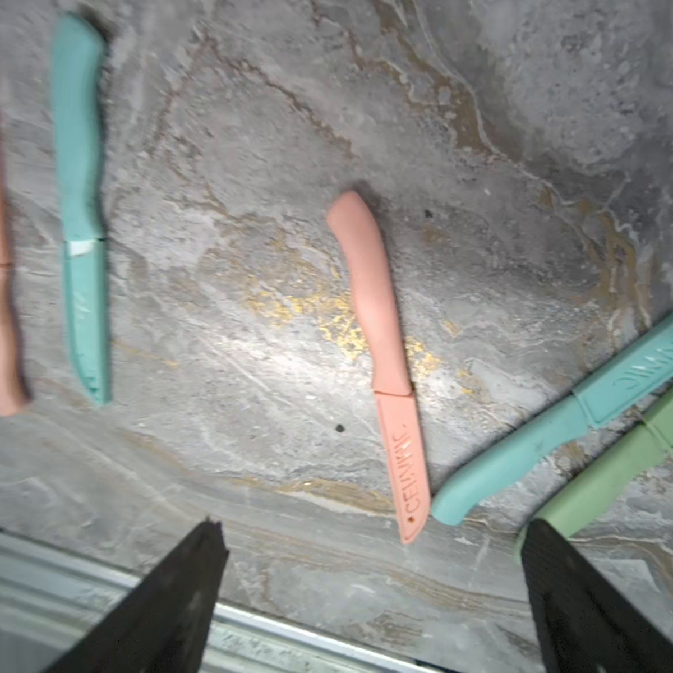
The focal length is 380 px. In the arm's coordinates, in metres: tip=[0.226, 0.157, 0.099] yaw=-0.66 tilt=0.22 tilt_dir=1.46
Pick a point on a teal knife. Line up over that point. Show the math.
Teal knife: pixel (79, 45)
Where the gripper would land: (399, 391)
Offset right in the picture ≈ -0.133 m
Offset up in the picture ≈ 0.137 m
Picture right, in the arm's axes = (cos(yaw), sin(yaw)) = (cos(-0.66), sin(-0.66)) = (0.790, -0.613)
Picture up, in the arm's axes = (-sin(yaw), cos(yaw)) = (0.613, 0.790)
Move = offset right · picture right + offset up · picture up = -0.133 · (0.790, -0.613) + 0.137 · (0.613, 0.790) = (-0.021, 0.190) m
Goal = tip + move = (0.226, 0.157) + (-0.021, 0.190) = (0.205, 0.347) m
Length of the move = √((-0.021)² + 0.190²) = 0.191 m
Lined up already (within 0.02 m)? 0.191 ≥ 0.02, so no
